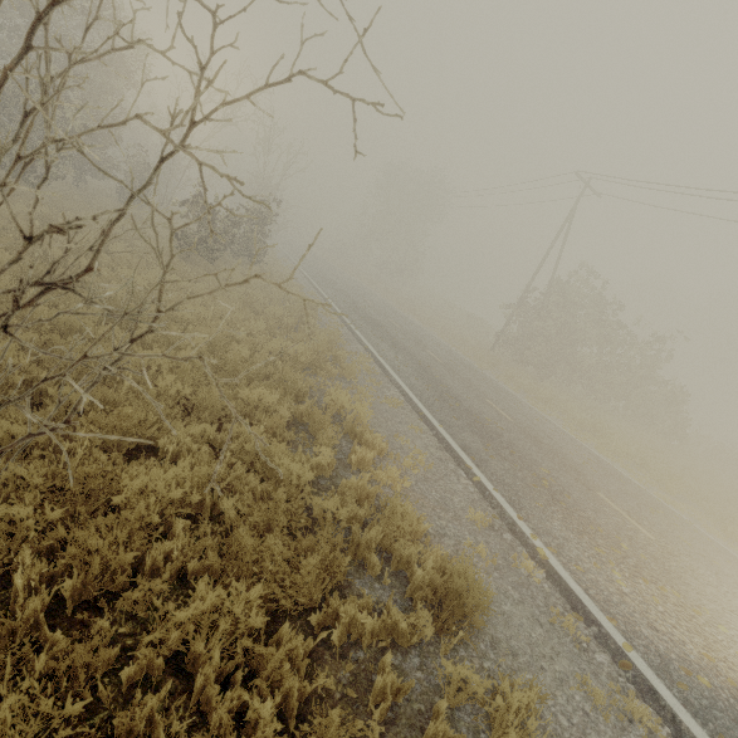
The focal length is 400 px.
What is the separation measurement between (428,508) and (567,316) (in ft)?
73.5

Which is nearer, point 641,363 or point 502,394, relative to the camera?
point 502,394

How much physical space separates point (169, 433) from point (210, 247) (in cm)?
1257

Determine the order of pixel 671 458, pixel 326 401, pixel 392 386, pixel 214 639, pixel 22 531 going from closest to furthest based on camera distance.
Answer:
1. pixel 214 639
2. pixel 22 531
3. pixel 326 401
4. pixel 392 386
5. pixel 671 458

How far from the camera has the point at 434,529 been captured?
5924mm

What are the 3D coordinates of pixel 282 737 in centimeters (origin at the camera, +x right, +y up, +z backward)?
(-59, -252, -270)

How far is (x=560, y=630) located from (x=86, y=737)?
495 cm

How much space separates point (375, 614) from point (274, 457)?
7.89 ft

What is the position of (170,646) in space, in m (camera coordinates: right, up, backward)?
(-1.53, -2.14, -3.08)

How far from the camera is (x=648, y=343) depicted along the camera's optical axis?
22335 millimetres

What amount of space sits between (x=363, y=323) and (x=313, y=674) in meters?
15.7

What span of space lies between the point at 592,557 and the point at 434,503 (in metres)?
2.79

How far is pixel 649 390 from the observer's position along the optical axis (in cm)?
2246

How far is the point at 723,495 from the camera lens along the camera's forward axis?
15022mm

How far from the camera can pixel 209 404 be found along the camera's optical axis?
21.2ft

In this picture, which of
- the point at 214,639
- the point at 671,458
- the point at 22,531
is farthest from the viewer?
the point at 671,458

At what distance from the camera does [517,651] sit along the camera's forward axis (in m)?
4.37

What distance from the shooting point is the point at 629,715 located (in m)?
4.14

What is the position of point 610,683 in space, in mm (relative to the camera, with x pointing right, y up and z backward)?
(2696, -3508, -4349)

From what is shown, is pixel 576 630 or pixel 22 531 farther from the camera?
pixel 576 630

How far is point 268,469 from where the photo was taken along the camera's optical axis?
556 centimetres
